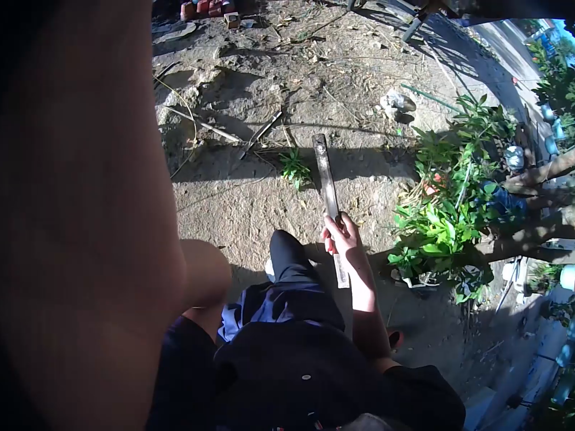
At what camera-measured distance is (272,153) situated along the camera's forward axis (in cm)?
150.6

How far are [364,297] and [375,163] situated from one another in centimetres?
137.4

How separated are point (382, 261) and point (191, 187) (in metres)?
1.457

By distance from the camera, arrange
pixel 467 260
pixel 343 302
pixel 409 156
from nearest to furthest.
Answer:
pixel 343 302 → pixel 467 260 → pixel 409 156

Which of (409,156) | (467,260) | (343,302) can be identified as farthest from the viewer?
(409,156)

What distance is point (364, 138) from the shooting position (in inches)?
62.54

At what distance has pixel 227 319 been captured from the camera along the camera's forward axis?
1.798 feet

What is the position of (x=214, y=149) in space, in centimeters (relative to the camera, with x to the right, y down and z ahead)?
(-52.7, -46.3, 146.0)

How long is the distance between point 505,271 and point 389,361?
2.669 metres

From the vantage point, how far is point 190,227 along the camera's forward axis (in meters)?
1.420

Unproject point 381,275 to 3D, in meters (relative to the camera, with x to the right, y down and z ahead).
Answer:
(0.673, 0.436, 1.466)

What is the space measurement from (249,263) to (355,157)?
107.3 centimetres

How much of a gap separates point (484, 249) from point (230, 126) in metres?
1.849

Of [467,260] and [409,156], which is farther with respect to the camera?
[409,156]

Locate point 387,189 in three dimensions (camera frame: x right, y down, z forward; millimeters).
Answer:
(746, -201, 1541)

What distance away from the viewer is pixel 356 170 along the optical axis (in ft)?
5.051

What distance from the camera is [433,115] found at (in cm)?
157.3

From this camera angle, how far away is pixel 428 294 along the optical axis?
1.531 m

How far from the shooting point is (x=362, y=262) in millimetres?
431

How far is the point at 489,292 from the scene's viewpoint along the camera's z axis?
1570 mm

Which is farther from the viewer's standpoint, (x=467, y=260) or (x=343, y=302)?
(x=467, y=260)

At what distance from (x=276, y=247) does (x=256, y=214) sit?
2.195ft
